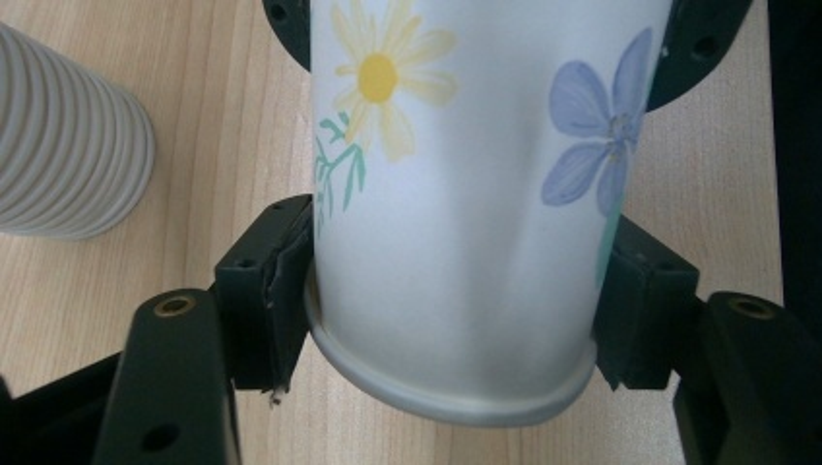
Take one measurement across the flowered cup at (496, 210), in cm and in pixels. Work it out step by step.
Actual size ≈ 4.3 cm
Edges: (314, 207), (617, 213)
Size in pixels = √((617 − 314)² + (213 − 207)²) = 303 px
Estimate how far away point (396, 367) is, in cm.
5.9
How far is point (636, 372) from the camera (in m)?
0.069
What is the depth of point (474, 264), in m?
0.053
